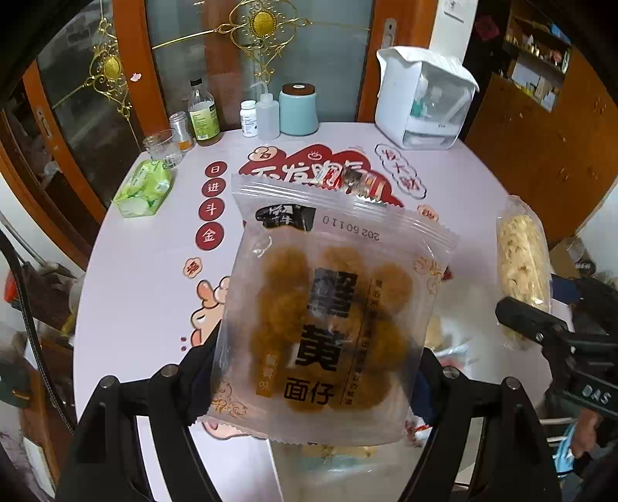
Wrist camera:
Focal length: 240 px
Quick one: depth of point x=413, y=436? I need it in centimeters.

around 23.7 cm

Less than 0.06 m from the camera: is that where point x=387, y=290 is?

no

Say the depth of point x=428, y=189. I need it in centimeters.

around 50.3 cm

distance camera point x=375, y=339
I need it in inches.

around 3.1 in

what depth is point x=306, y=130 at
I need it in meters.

around 0.576 m

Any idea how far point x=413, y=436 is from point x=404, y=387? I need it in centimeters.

around 27.1 cm

